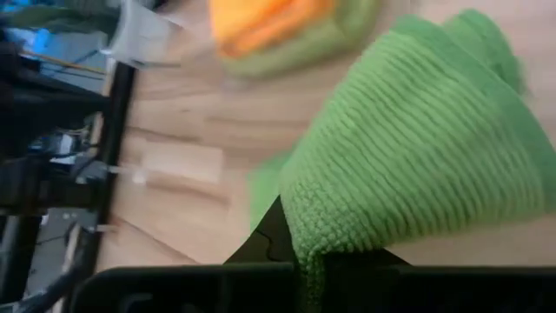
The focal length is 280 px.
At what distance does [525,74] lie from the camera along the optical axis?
0.167 meters

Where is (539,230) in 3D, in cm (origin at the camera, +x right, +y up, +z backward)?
(14.2, -3.9, -15.1)

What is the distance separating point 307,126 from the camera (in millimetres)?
266

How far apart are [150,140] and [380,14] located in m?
0.393

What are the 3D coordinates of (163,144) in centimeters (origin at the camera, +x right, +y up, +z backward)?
(-17.7, 2.1, -44.0)

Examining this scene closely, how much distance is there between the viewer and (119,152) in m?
0.545

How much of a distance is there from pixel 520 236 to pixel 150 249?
41.7 cm

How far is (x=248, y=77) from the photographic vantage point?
0.336 m

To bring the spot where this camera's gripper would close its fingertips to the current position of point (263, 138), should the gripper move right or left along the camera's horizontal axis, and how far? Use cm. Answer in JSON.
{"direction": "left", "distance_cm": 2.5}

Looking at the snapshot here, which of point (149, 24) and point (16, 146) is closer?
point (16, 146)

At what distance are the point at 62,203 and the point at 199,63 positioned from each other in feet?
1.112

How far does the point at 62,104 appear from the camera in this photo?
8.49 inches

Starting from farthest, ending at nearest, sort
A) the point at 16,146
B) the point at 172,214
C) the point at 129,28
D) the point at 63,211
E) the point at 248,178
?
the point at 63,211, the point at 129,28, the point at 172,214, the point at 248,178, the point at 16,146

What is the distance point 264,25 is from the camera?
246 millimetres

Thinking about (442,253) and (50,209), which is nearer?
(442,253)

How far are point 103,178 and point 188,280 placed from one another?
0.572 metres

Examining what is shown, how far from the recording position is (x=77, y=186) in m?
0.503

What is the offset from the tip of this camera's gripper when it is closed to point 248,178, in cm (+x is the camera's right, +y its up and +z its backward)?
(-4.1, -0.3, -19.5)

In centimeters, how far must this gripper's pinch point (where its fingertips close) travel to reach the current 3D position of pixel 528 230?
13.8

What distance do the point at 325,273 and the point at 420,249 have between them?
143 mm

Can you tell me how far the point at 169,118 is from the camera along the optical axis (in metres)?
0.444

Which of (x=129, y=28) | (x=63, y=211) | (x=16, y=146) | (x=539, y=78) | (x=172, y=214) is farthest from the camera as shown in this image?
(x=63, y=211)

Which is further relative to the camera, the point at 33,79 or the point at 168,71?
the point at 168,71

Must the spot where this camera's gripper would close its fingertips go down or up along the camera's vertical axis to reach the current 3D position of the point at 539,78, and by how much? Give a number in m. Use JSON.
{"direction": "up", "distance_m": 0.065}

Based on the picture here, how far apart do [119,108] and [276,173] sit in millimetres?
416

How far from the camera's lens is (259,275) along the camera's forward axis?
36 millimetres

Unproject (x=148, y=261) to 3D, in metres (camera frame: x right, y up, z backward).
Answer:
(-0.184, -0.148, -0.404)
